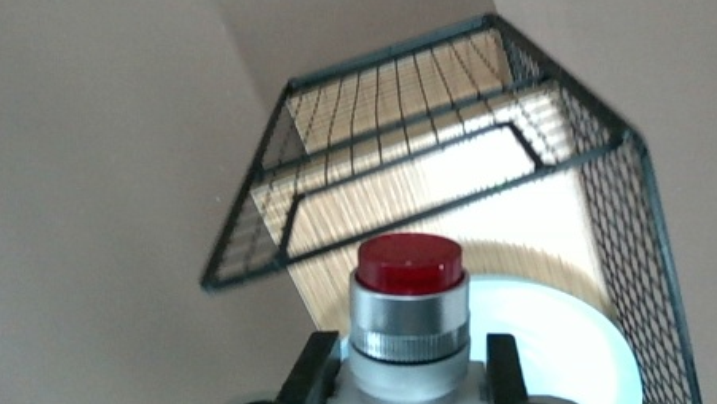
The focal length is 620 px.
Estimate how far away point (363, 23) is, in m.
0.423
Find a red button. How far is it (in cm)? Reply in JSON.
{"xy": [401, 264], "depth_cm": 13.1}
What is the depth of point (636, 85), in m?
0.463
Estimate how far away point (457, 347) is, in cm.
13.5
